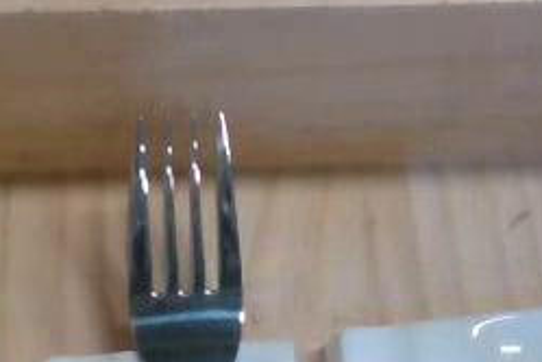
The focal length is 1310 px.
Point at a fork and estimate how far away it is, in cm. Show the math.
Location: (188, 330)
Edge pixels: (134, 323), (243, 317)
Apparent size = √((243 - 134)² + (323 - 317)²) = 109 px
True size ≈ 3.1 cm
Distance = focal length × true size / apparent size = 1310 × 3.1 / 109 = 37.3 cm
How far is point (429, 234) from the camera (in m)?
0.42
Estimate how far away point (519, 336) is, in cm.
38.7
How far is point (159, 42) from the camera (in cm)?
35.9
